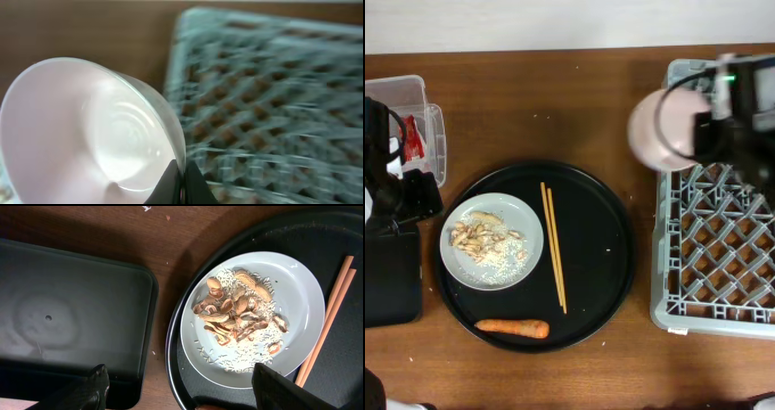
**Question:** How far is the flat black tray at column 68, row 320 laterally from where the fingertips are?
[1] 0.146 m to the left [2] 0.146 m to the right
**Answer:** 1

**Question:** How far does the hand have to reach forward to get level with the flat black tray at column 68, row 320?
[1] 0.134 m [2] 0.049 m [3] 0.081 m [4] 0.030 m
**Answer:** 1

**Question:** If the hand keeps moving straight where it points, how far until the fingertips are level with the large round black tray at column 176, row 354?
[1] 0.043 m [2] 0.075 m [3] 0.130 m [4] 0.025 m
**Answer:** 3

